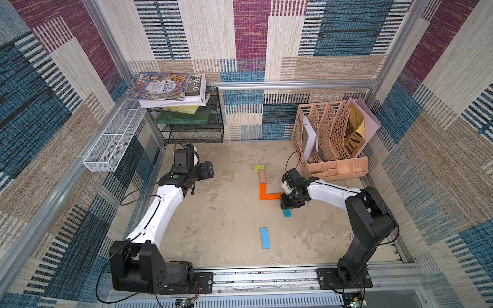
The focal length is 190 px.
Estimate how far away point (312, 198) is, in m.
0.676
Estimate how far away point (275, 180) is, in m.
1.049
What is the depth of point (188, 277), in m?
0.662
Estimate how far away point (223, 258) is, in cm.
80.8
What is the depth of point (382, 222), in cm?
49.6
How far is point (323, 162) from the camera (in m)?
1.001
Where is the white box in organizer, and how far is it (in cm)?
(309, 135), 96.0 cm
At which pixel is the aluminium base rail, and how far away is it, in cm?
(394, 281), 75.7 cm
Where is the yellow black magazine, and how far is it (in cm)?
(354, 137), 99.5 cm
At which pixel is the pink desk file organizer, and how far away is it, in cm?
(321, 149), 115.0 cm
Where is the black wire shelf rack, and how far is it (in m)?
(174, 134), 1.210 m
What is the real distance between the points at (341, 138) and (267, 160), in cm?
43.3
